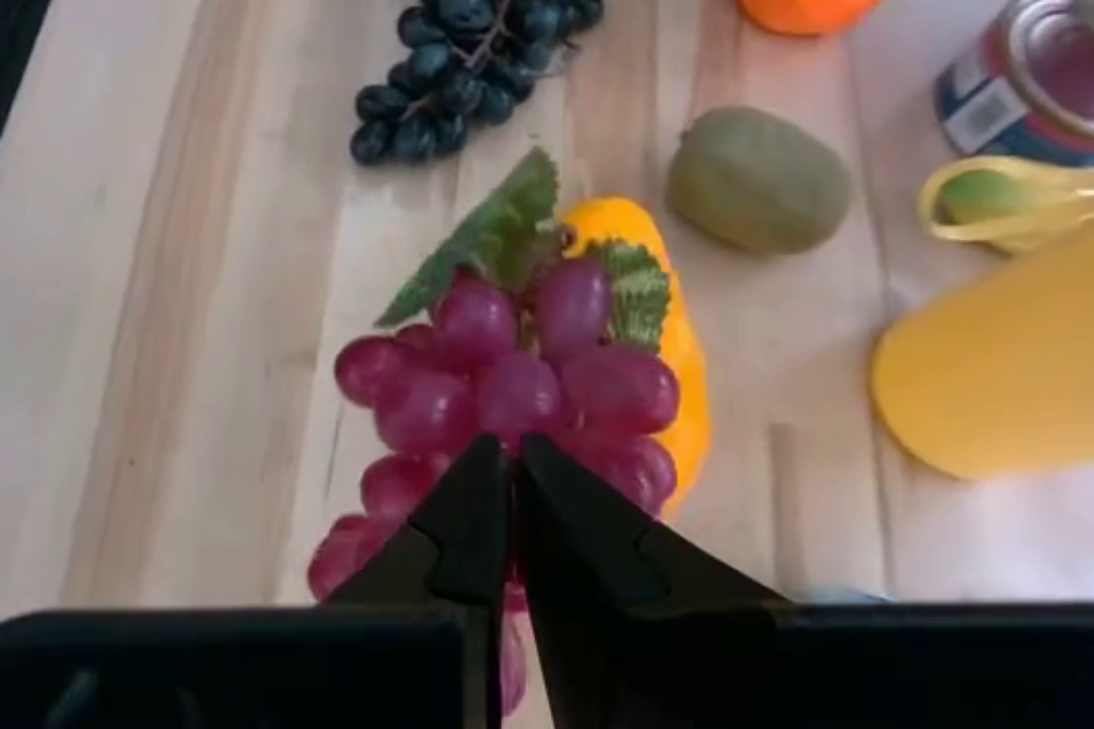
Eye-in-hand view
<question>Horizontally in the camera view, the space between the yellow bottle seen at (997,365) and the kiwi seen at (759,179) lies on which side of the kiwi, left or right?</question>
<answer>right</answer>
<question>If a sideways scanning beam hits the kiwi after the yellow bottle seen at (997,365), is it travelling toward the left or right?</question>
<answer>left</answer>
